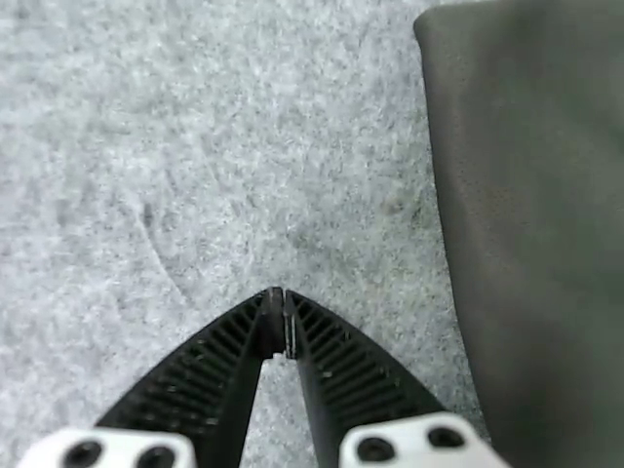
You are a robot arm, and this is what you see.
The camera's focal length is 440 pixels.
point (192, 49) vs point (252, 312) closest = Point (252, 312).
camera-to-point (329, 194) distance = 139 millimetres.
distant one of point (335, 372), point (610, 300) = Point (610, 300).
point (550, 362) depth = 137 millimetres.
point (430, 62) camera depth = 140 millimetres.
